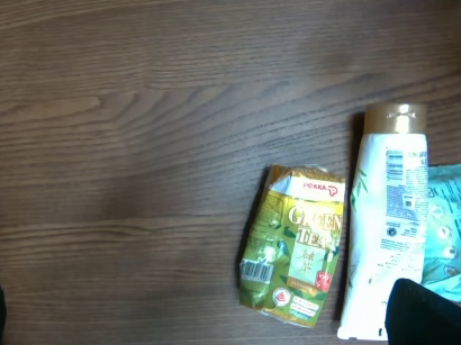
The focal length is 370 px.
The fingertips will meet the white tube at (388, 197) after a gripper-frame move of 170mm right, 85mm down and 197mm forward.
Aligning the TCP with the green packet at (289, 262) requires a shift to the right.
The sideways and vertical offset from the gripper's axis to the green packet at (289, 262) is 86mm right and 135mm down.
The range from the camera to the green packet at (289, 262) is 311mm.
